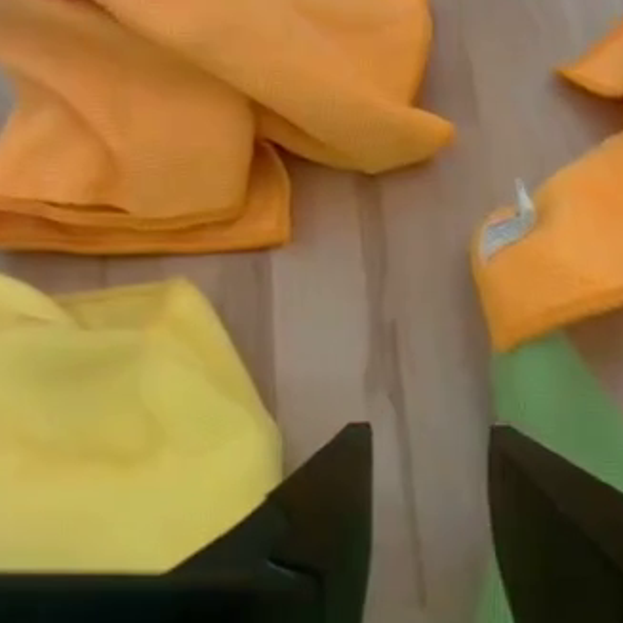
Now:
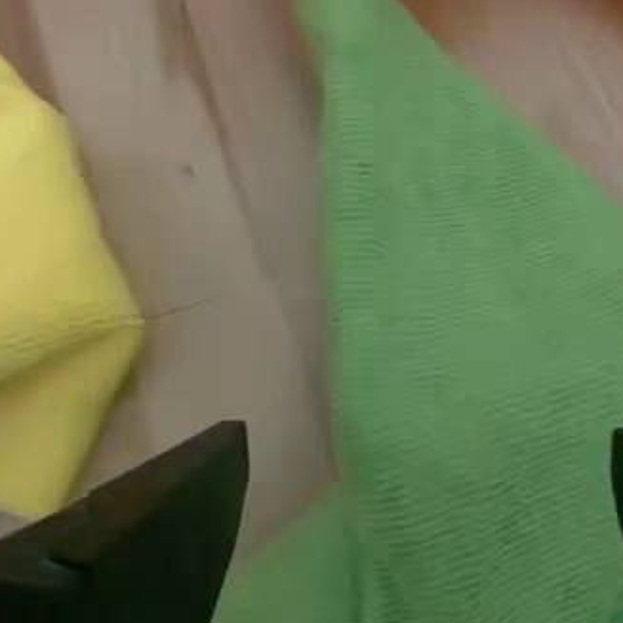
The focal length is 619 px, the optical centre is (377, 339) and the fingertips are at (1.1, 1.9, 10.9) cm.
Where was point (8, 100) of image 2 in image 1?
[243, 427]
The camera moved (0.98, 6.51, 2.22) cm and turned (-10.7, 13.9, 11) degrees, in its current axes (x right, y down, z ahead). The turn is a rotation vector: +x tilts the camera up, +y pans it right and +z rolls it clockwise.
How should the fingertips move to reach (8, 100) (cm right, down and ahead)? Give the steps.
Match in image 1: (243, 427)
Lens distortion: small
Corrected for the turn = (243, 427) rotated by (10.7, -13.9, -11) degrees = (87, 354)
Shift in y = 354 − 100 = 254 px
Pixels from centre = 354 − 339 = 15 px
Depth = (focal length × move down − pixels from centre × move ahead) ÷ shift = (619 × 6.51 − 15 × 2.22) ÷ 254 = (4029.69 − 33.3) ÷ 254 = 3996.39 ÷ 254 = 15.7 cm
Right of the camera ≈ -9.5 cm
Down from the camera ≈ -6.2 cm
From the fingertips = (right, down, depth) − fingertips = (-9.5, -6.2, 15.7) − (1.1, 1.9, 10.9) = (-10.6, -8.1, 4.8) cm
Between the fingers? no
